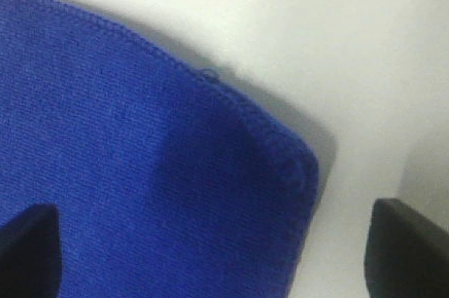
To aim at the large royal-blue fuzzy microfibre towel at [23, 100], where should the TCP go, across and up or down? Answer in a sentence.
Getting the TCP in line with the large royal-blue fuzzy microfibre towel takes 6.4 centimetres left and 1.0 centimetres up.

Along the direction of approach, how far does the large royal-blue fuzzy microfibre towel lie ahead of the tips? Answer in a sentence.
The fingertips would draw level with the large royal-blue fuzzy microfibre towel after a forward move of 6.9 centimetres.

